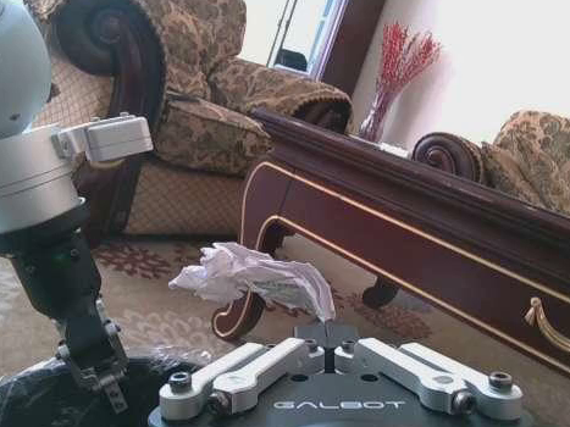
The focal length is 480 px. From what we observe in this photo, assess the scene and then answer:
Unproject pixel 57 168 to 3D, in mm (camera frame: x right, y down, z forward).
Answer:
(-148, -29, 315)

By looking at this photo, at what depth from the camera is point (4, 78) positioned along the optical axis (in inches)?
10.92

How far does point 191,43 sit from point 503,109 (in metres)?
1.855

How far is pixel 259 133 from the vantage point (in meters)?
1.512

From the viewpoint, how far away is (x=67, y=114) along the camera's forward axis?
1214mm

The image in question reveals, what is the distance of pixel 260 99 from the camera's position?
1.823m

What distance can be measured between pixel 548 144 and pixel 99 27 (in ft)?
6.786

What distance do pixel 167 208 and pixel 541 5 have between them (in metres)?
2.422

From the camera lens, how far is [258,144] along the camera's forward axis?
4.973ft

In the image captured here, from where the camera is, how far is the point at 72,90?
117.6cm

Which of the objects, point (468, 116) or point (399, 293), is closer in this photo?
point (399, 293)

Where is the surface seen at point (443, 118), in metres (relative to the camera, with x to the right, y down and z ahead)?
(0.984, -0.587, 2.940)

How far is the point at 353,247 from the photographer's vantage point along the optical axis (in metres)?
0.874

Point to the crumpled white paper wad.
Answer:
(254, 273)

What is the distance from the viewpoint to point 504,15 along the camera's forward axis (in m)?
2.744

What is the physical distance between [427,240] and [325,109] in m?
1.084

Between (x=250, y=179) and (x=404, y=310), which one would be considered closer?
(x=250, y=179)

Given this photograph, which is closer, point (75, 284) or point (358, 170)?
point (75, 284)
